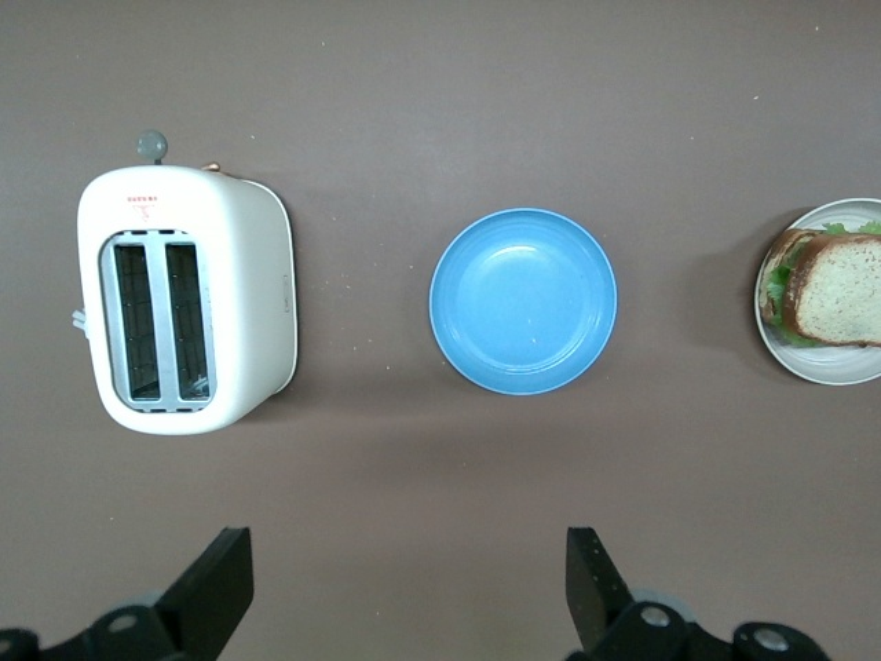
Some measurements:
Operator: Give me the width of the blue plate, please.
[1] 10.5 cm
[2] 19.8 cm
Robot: 2
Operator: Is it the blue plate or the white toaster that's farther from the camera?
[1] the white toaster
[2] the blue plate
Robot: 2
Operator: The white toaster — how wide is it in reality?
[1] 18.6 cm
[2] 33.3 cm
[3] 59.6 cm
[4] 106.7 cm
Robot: 1
